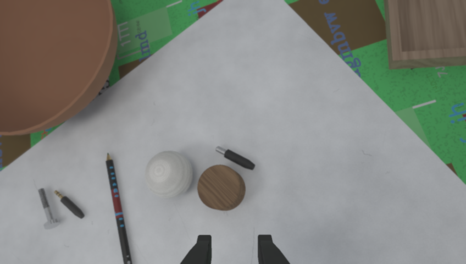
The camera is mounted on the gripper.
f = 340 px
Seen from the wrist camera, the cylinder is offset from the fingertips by 1 centimetre left.
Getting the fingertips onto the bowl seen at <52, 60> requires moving 21 centimetres left, 8 centimetres up and 27 centimetres forward.
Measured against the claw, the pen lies left.
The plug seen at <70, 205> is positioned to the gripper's left.
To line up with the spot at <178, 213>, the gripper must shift left.
